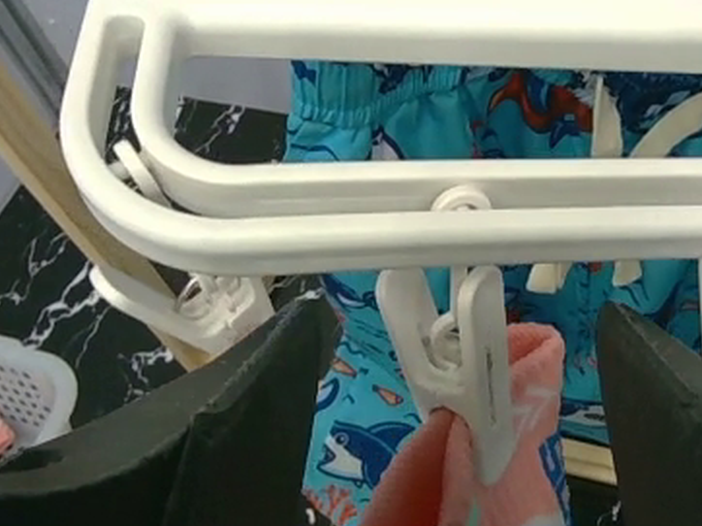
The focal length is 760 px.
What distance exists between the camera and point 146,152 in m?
0.14

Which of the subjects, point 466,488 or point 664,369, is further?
point 466,488

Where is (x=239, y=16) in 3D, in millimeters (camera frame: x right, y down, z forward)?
(-22, -50, 157)

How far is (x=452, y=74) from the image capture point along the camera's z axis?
276 mm

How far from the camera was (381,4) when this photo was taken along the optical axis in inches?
6.12

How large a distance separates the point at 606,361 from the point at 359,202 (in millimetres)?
54

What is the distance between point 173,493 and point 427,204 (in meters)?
0.07

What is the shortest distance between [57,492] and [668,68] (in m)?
0.14

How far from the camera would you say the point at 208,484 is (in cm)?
8.9

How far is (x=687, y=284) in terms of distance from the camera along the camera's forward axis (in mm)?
356

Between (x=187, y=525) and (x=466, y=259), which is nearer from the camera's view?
(x=187, y=525)

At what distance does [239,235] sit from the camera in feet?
0.43

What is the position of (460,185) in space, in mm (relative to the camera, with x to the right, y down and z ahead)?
(20, -14, 136)

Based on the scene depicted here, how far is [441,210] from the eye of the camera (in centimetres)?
13.3

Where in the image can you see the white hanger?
[613, 0]

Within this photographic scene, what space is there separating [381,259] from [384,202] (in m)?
0.01

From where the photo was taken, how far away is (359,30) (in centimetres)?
15.5

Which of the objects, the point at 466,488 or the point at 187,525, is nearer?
the point at 187,525
